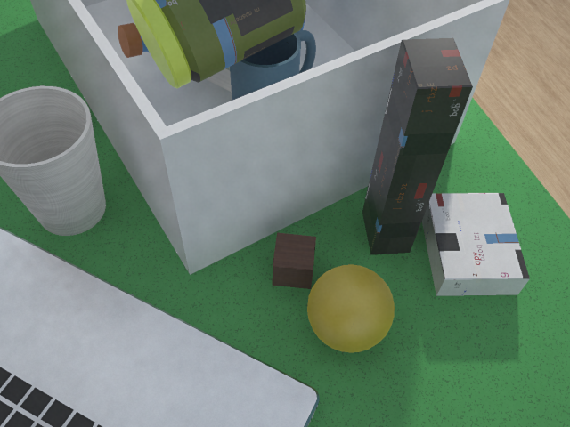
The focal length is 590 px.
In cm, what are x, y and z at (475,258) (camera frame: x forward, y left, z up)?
(48.3, -15.8, -3.7)

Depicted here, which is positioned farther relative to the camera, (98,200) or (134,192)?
(134,192)

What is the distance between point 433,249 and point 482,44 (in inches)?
6.99

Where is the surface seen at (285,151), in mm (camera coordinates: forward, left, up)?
(446, 0, 47)

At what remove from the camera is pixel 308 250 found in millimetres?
480

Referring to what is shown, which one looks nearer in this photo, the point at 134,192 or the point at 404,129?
the point at 404,129

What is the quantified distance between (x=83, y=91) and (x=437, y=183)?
37.0 centimetres

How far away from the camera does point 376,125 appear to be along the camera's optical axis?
490mm

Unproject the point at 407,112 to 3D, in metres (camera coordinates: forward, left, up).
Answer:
(0.380, -0.080, 0.066)

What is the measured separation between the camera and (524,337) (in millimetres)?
475

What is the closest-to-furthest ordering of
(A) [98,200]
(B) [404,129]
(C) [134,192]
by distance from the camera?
(B) [404,129]
(A) [98,200]
(C) [134,192]

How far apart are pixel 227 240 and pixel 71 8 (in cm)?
21.6

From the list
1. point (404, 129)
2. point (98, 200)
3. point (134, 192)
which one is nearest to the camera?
point (404, 129)

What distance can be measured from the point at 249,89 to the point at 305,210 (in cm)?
12.0

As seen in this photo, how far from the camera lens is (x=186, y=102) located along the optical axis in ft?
2.025

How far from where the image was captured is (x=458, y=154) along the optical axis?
0.589m

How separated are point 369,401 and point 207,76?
11.23 inches

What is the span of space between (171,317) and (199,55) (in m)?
0.205

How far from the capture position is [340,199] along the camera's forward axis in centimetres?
55.2

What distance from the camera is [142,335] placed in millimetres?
456

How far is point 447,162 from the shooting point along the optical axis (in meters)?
0.582

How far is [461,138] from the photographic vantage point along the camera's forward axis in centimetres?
60.2
